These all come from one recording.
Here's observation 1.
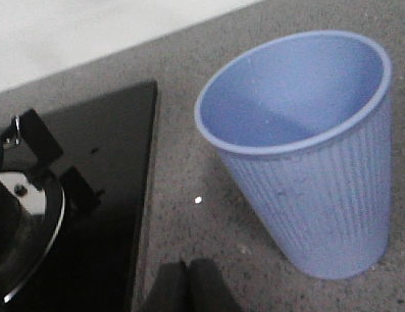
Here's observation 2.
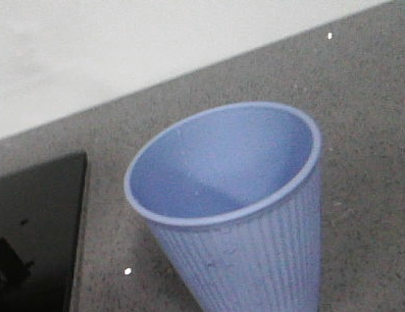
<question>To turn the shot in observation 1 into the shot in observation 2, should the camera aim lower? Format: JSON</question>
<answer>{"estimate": "no"}</answer>
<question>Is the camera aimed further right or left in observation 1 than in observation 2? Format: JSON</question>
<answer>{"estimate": "left"}</answer>
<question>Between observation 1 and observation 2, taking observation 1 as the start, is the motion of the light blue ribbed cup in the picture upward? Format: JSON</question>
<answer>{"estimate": "no"}</answer>
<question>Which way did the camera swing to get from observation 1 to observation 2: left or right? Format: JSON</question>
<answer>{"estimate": "right"}</answer>
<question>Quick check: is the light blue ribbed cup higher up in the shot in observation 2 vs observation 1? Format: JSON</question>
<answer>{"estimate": "no"}</answer>
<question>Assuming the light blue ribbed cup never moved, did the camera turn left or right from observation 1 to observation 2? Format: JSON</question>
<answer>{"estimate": "right"}</answer>
